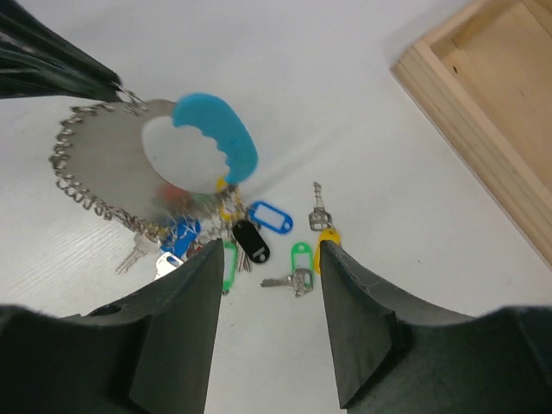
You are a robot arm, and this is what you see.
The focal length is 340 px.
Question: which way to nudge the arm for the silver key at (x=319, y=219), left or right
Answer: right

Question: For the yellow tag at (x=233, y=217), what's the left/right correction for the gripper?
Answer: 40 mm left

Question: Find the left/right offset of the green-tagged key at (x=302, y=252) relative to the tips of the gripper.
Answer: 29 mm right

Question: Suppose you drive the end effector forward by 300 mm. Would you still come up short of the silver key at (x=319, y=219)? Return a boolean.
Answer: false

